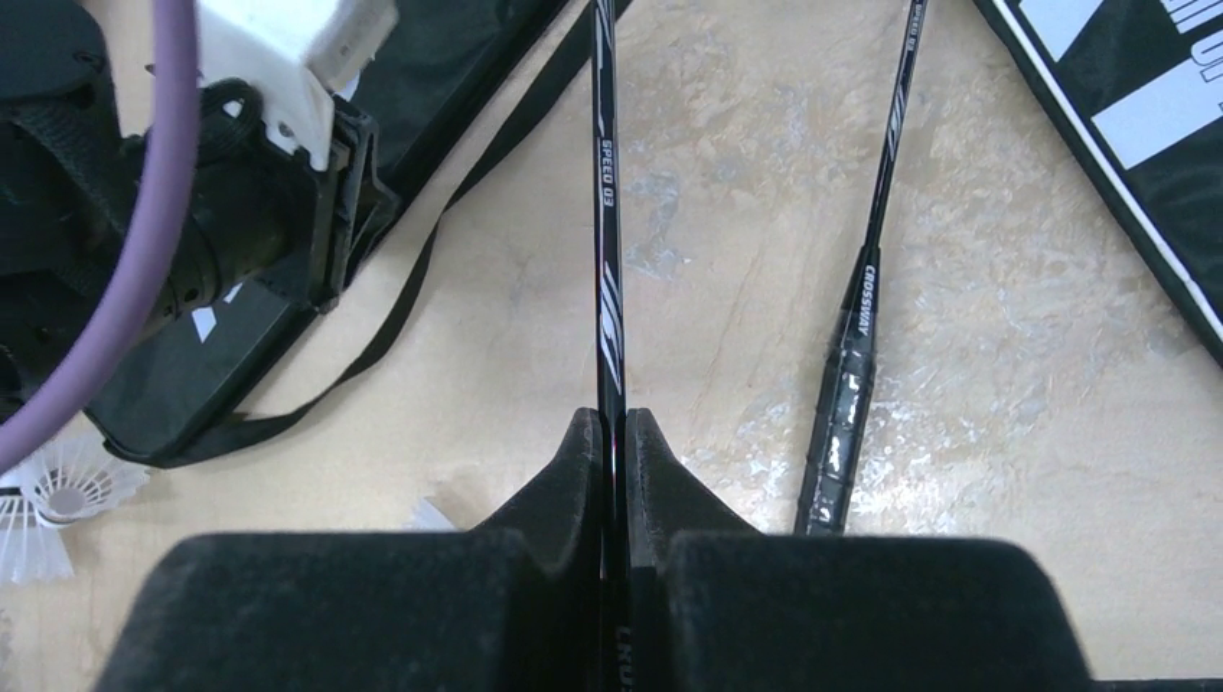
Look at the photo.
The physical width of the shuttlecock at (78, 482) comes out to 7.0 cm.
